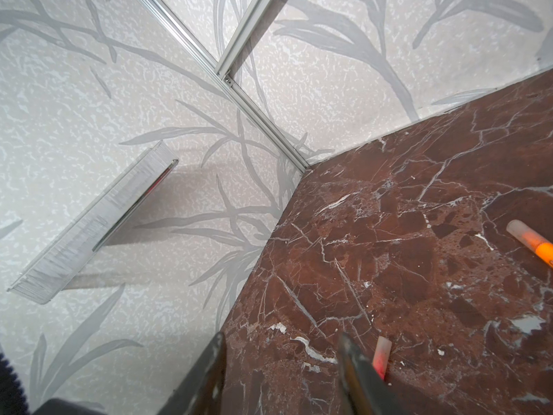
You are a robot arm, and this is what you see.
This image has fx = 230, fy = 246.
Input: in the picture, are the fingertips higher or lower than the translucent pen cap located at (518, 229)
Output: Lower.
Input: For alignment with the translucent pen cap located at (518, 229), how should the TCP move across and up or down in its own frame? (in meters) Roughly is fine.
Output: 0.26 meters to the right, 0.04 meters down.
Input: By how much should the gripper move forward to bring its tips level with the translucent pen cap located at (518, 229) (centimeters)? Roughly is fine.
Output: 15 centimeters.
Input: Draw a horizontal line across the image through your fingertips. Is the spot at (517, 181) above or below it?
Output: Above.
